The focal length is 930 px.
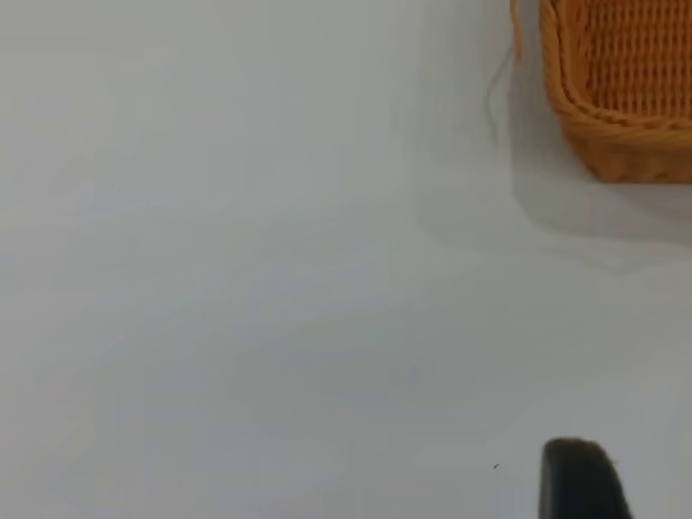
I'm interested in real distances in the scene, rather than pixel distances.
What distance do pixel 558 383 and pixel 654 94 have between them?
179 millimetres

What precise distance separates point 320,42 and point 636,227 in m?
0.233

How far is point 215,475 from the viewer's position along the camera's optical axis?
0.479 metres

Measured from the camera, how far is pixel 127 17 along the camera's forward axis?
630 mm

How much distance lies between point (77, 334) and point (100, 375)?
2.9 cm

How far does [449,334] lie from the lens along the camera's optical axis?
50.5 centimetres

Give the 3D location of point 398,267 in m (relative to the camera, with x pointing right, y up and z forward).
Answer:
(0.030, -0.004, 0.527)

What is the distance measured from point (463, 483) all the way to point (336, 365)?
0.092 meters

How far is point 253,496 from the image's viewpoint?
1.548 ft

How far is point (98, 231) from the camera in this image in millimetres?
553

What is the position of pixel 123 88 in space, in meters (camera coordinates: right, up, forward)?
(-0.139, 0.108, 0.603)

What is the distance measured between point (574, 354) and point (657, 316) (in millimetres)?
51

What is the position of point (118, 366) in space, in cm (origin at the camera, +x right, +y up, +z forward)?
(-12.1, -5.8, 51.1)

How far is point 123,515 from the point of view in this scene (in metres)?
0.473

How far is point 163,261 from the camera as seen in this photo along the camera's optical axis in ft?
1.774

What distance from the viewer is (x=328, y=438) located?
48.3cm

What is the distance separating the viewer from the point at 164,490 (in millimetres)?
477

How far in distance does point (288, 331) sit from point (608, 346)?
17.3cm
